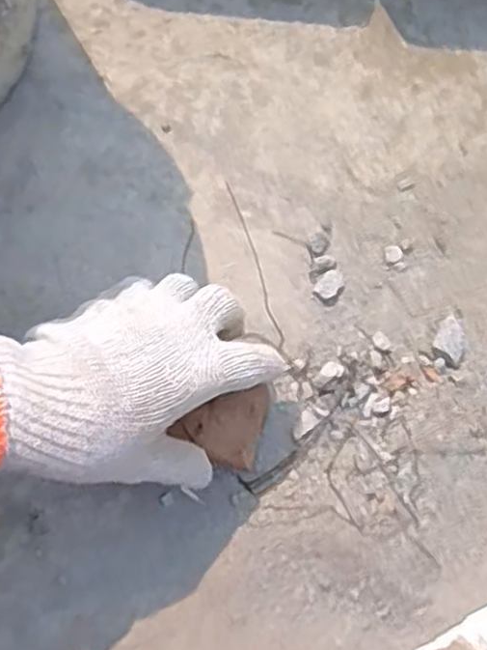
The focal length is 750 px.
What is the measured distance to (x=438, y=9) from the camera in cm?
56.4

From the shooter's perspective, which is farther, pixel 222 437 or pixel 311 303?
pixel 311 303

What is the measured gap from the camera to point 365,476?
19.13 inches

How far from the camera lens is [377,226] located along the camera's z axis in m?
0.54

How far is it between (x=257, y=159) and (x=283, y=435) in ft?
0.64

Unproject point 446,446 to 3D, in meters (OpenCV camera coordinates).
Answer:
(0.133, 0.077, 0.506)

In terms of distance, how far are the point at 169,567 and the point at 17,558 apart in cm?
9.5

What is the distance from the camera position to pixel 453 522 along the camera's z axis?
506mm

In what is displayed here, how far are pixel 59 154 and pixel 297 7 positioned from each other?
217 mm

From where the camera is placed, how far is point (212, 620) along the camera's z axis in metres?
0.50

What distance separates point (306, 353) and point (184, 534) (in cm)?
13.9

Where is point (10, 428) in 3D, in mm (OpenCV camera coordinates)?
(-105, 45, 349)

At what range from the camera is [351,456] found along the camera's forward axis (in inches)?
19.34

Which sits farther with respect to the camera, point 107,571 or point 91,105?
point 91,105

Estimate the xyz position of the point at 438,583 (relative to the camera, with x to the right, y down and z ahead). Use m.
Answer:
(0.123, 0.160, 0.501)

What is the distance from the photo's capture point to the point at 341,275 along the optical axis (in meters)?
0.53

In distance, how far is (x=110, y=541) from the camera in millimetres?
501

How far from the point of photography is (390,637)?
0.50m

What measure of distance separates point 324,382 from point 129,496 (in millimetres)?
146

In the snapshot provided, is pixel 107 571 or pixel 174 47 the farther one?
pixel 174 47

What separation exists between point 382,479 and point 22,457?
0.23m
